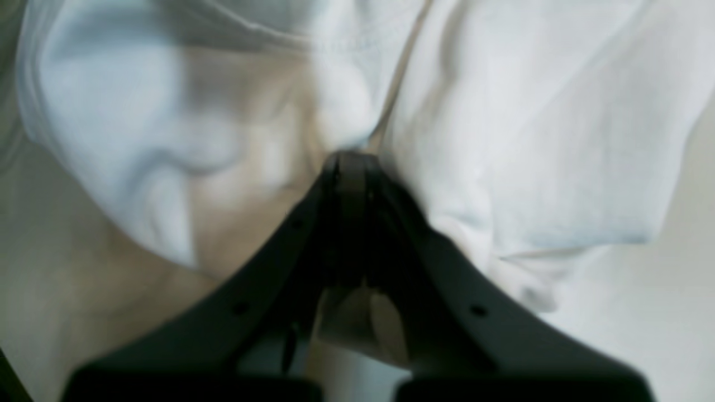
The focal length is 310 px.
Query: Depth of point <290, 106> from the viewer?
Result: Depth: 13.0 cm.
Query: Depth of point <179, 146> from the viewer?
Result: Depth: 13.3 cm.
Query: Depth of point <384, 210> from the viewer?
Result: Depth: 9.0 cm.
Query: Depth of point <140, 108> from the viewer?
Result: Depth: 13.2 cm.
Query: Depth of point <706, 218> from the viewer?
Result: Depth: 10.3 cm.
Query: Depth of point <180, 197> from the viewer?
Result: Depth: 13.2 cm.
